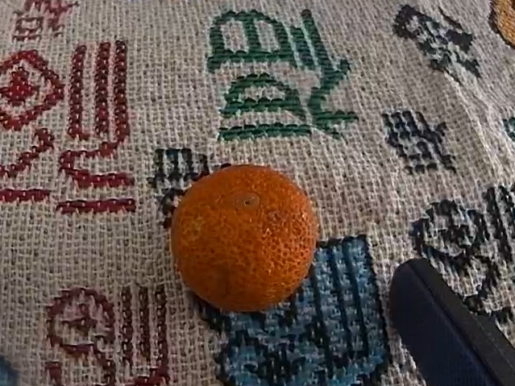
Q: Judging by the image, how wide do you think the orange at (243, 237) is? No need to be exact.
A: 32 millimeters
